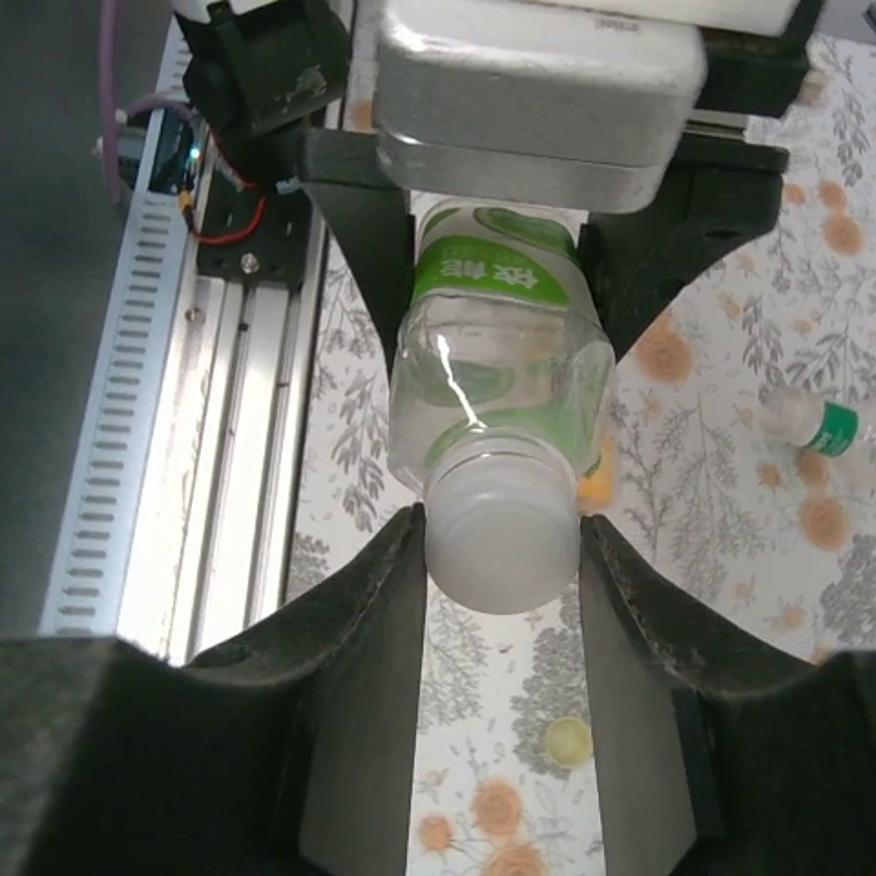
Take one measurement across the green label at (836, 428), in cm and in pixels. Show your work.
True span ~ 3.6 cm
Opposite edges: (825, 454), (846, 407)
Span in the image = sqrt((846 - 825)**2 + (454 - 407)**2) = 51 px
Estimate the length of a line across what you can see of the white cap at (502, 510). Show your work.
True span ~ 3.8 cm
Opposite edges: (502, 438), (502, 614)
Span in the image = 614 - 438 = 176 px
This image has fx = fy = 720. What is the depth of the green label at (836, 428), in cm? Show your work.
Distance = focal length * true span / span in the image = 720 * 3.6 / 51 = 50.8 cm
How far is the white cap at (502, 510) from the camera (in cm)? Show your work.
Distance = focal length * true span / span in the image = 720 * 3.8 / 176 = 15.5 cm
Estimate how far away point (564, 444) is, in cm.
17.5
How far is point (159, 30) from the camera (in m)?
0.537
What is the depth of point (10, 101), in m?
0.495
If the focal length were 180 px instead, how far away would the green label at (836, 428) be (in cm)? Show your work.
Distance = focal length * true span / span in the image = 180 * 3.6 / 51 = 12.7 cm
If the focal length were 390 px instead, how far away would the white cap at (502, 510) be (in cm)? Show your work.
Distance = focal length * true span / span in the image = 390 * 3.8 / 176 = 8.4 cm
